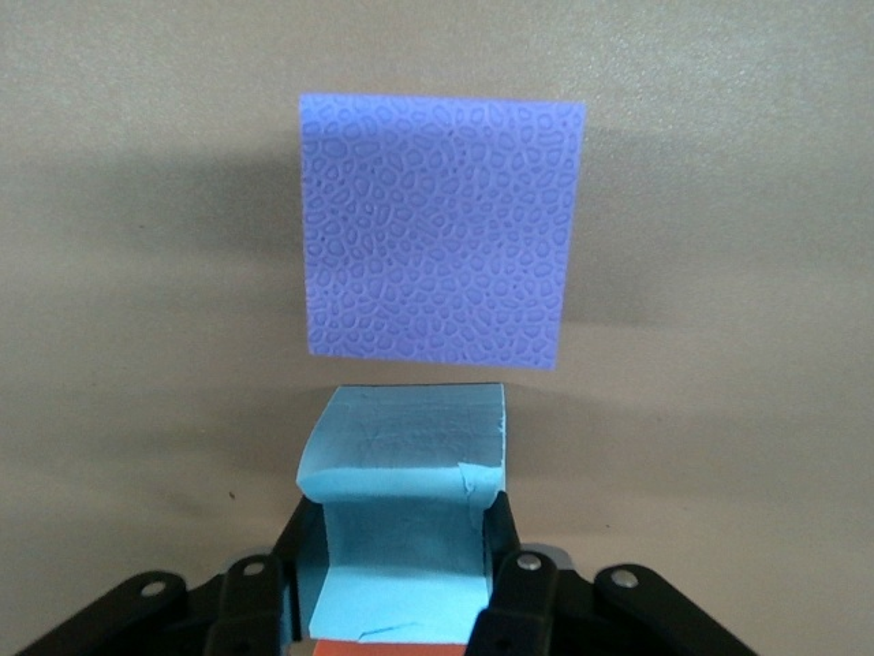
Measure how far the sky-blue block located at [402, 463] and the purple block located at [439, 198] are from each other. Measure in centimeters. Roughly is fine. 9 centimeters
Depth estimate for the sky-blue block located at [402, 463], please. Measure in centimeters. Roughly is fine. 15 centimeters
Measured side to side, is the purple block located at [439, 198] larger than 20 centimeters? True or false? false
